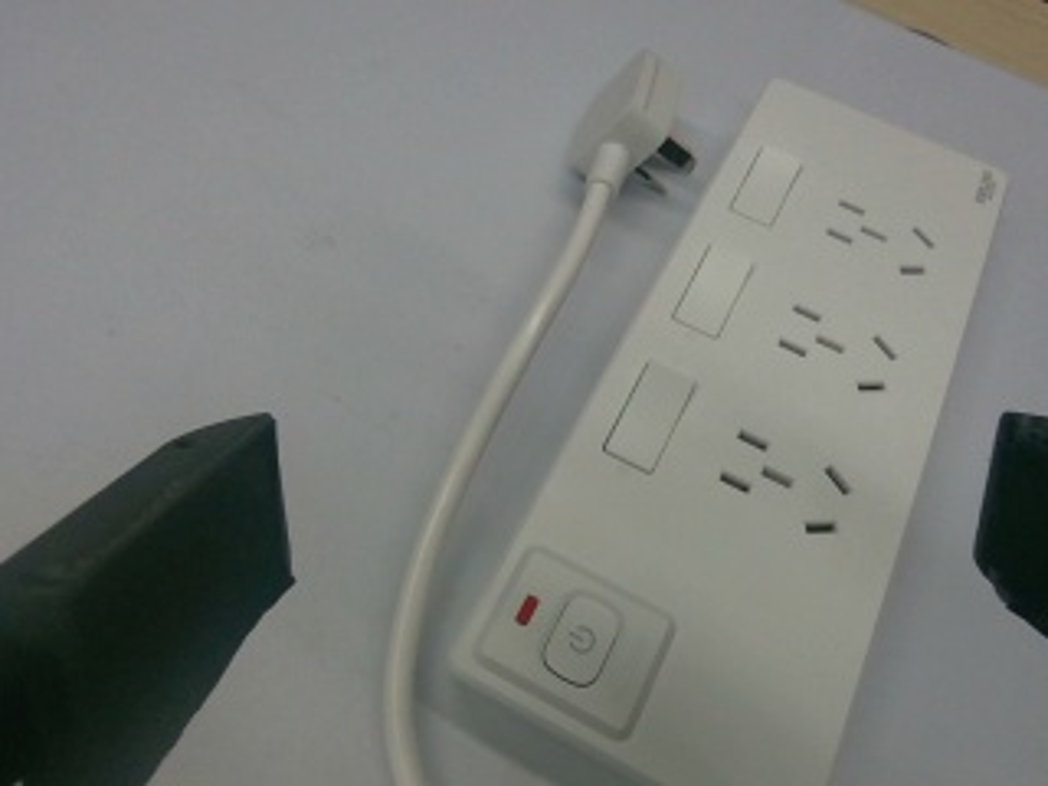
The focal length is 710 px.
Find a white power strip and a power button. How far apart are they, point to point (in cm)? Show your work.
White power strip: pixel (673, 627), depth ≈ 16.0 cm
Power button: pixel (591, 620), depth ≈ 15.8 cm
Offset in the image plane ≈ 1.9 cm
Depth offset = 16.0 − 15.8 = 0.2 cm
Total distance = √(offset in the image plane² + depth offset²) = √(1.9² + 0.2²) = 1.9 cm
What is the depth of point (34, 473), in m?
0.190
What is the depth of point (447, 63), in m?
0.268
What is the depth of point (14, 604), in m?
0.056
